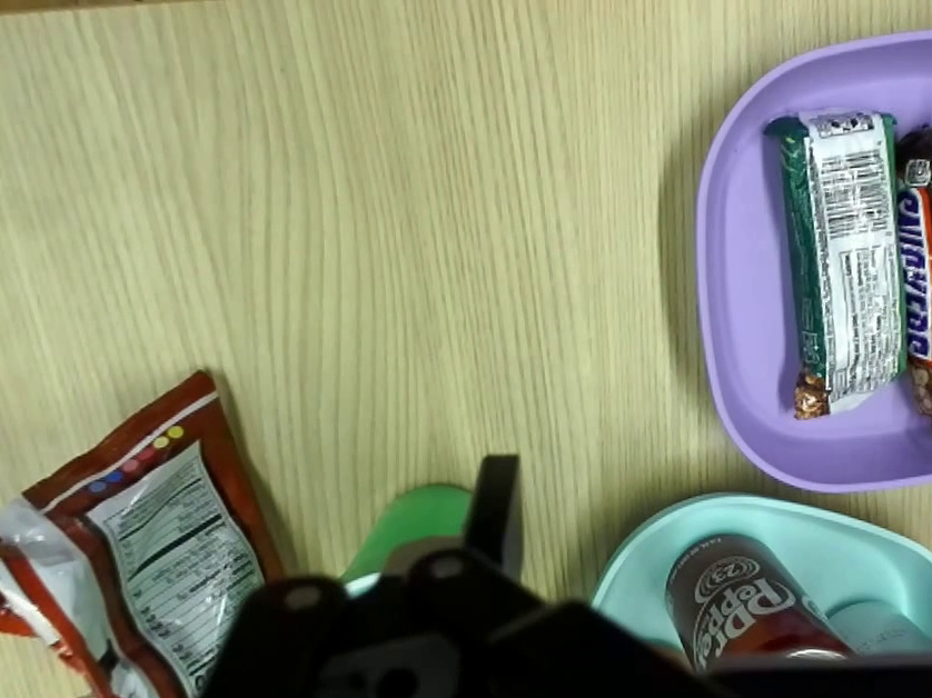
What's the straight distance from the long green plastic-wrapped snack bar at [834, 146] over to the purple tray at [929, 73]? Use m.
0.060 metres

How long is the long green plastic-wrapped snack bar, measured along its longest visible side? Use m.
0.124 metres

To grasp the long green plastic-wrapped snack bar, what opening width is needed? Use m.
0.043 metres

